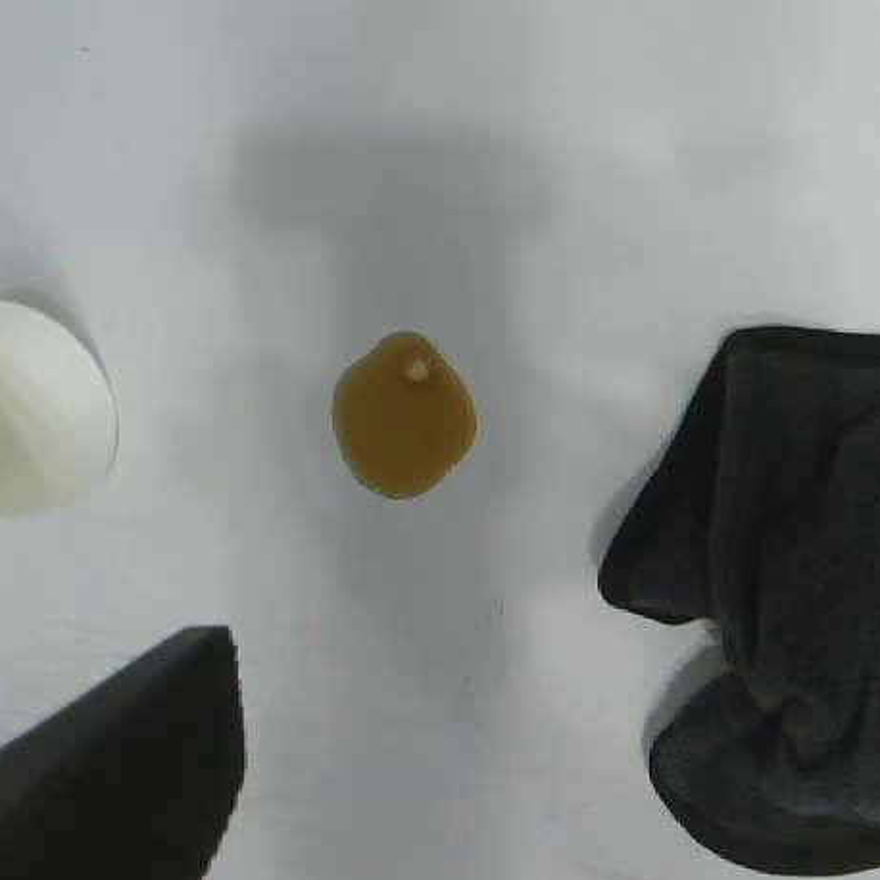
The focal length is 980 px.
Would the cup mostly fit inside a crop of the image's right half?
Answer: no
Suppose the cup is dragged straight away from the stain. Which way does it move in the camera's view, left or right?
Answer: left
